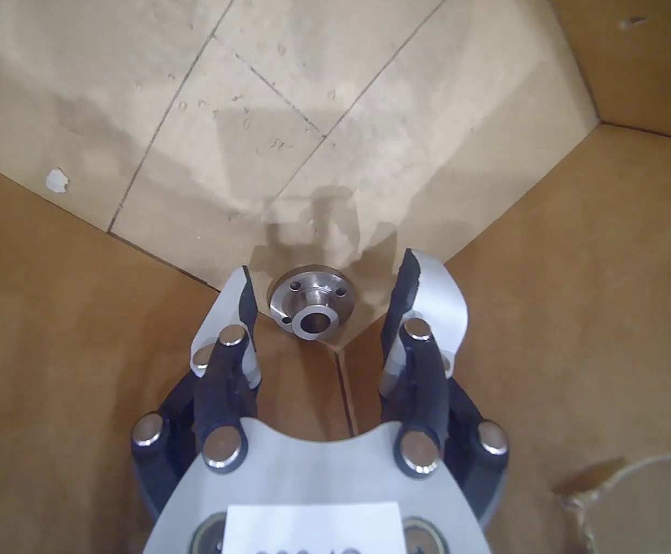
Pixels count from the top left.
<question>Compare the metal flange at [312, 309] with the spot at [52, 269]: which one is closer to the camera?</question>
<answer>spot at [52, 269]</answer>
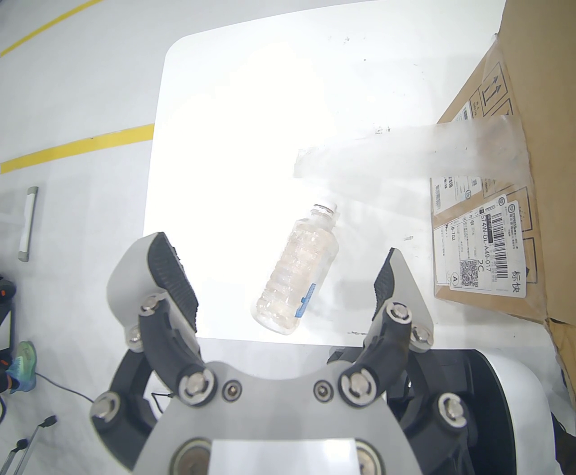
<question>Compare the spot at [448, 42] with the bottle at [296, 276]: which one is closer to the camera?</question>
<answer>bottle at [296, 276]</answer>
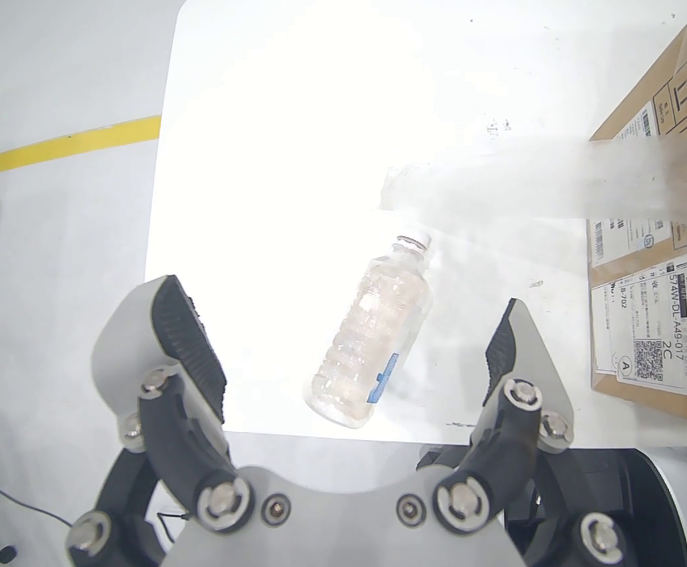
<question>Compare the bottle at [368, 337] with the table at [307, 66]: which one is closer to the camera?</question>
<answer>bottle</answer>
